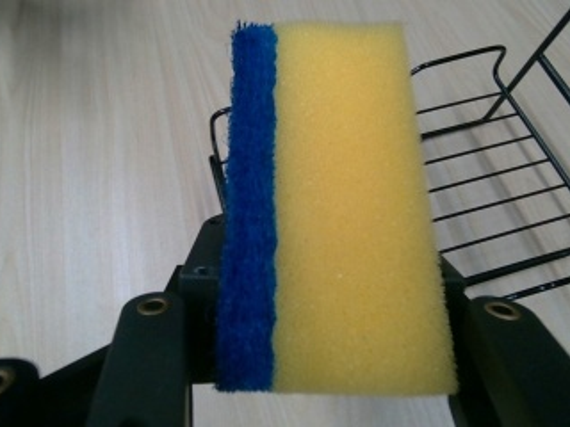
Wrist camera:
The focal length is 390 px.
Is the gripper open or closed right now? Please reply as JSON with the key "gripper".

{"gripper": "open"}

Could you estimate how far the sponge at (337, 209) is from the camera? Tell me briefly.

About 0.071 m.

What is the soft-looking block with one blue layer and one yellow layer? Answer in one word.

Sponge

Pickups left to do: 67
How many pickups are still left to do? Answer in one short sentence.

There are 67 pickups left to do.

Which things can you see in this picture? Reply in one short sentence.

I can see a blue and yellow sponge, a black wire rack, a black gripper and a pale wood-grain surface.

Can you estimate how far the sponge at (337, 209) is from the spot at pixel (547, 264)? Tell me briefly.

Looks like 0.238 m.

